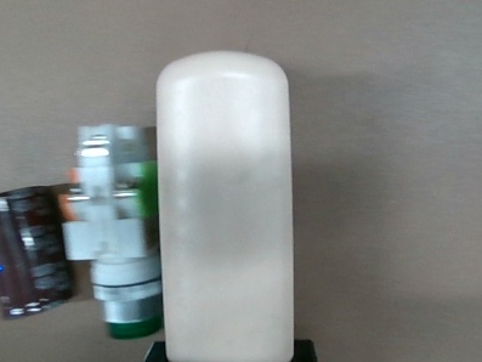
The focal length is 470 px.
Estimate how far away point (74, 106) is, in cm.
18.8
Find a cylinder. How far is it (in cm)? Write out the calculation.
Location: (224, 101)
Endpoints: (163, 269), (292, 266)
Apparent size = √((292 - 163)² + (269 - 266)²) = 129 px
True size ≈ 3.6 cm
Distance from the camera = focal length · true size / apparent size = 470 · 3.6 / 129 = 13.1 cm
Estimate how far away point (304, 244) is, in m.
0.181
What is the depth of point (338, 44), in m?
0.172
